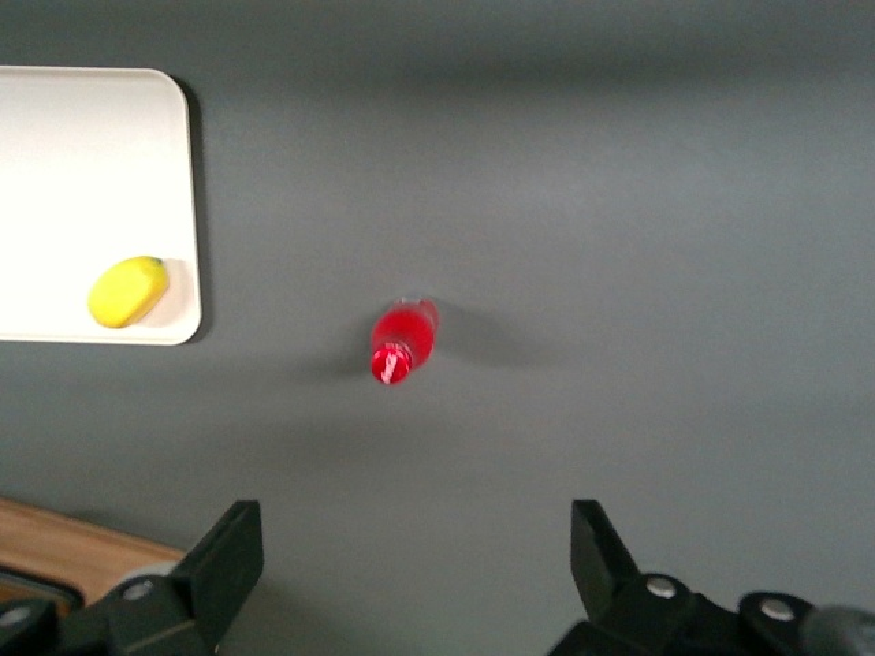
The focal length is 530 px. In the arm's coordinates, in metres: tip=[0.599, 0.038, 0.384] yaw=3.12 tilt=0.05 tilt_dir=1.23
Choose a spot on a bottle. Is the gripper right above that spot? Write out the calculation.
Bottle: at (402, 335)
Where the gripper would land: (442, 312)
Gap right in the picture ≈ -0.025 m
Gap up in the picture ≈ 0.006 m (as if seen from straight overhead; perspective puts the point's pixel below the landing spot)
Picture right, in the arm's axes = (cos(yaw), sin(yaw)) = (cos(3.12), sin(3.12)) = (-1.000, 0.022)
Picture up, in the arm's axes = (-sin(yaw), cos(yaw)) = (-0.022, -1.000)
Move = gap right × picture right + gap up × picture up = -0.025 × (-1.000, 0.022) + 0.006 × (-0.022, -1.000) = (0.025, -0.007) m
New position = tip + move = (0.599, 0.038) + (0.025, -0.007) = (0.624, 0.031) m
Distance to move = √(0.025² + (-0.007)²) = 0.026 m
Lined up (within 0.02 m)? 0.026 ≥ 0.02, so no
